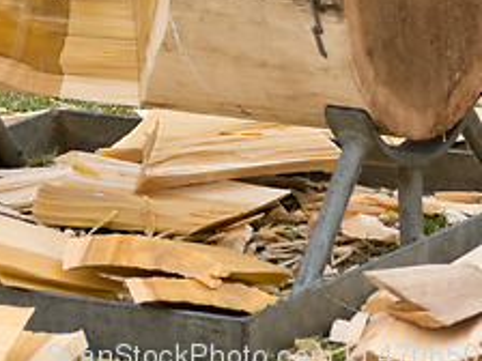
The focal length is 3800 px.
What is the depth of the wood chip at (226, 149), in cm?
499.2
